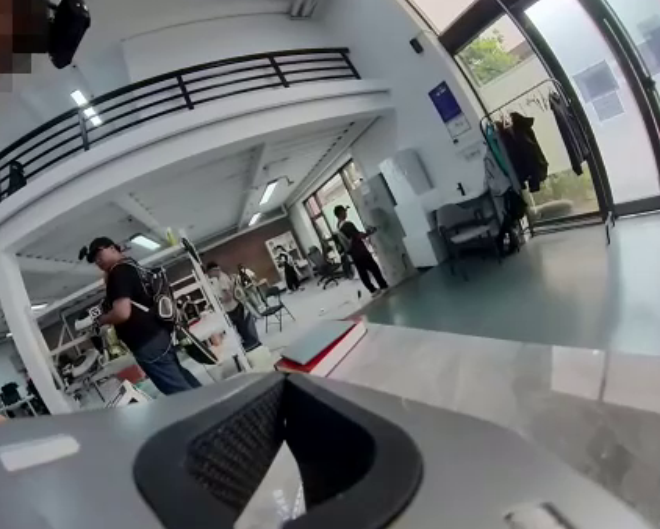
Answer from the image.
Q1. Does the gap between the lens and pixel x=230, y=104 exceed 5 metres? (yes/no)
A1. No.

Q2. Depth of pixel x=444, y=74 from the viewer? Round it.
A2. 2.3 metres.

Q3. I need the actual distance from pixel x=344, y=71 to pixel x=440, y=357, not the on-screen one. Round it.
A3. 4.1 metres.

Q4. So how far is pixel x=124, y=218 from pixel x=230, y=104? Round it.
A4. 2.5 metres.

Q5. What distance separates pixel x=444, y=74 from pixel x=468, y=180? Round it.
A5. 1.3 metres.

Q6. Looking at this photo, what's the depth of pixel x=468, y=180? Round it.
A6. 2.8 metres.

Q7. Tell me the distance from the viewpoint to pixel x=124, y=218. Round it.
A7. 2.7 metres.

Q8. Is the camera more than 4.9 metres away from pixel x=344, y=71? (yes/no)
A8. No.

